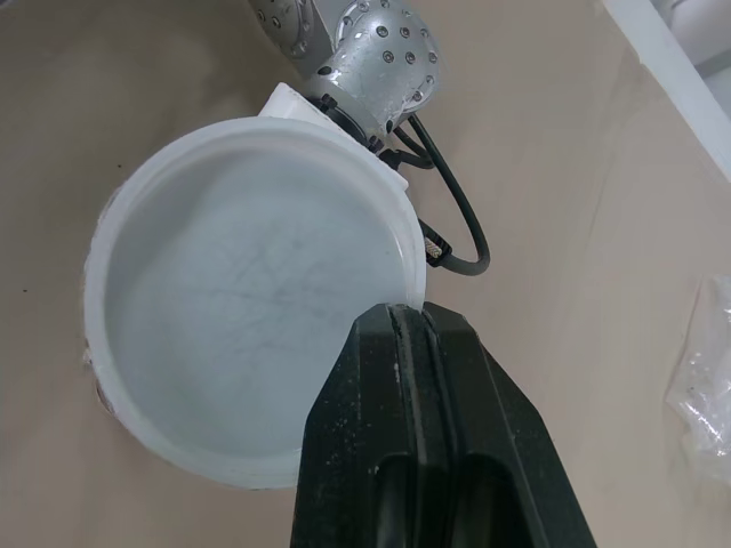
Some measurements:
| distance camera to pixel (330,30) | 21 centimeters. |
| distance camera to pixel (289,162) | 10 centimeters. |
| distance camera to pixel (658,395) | 41 centimeters. |
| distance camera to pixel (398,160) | 24 centimeters. |
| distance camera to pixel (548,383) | 33 centimeters. |
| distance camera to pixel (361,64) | 20 centimeters. |
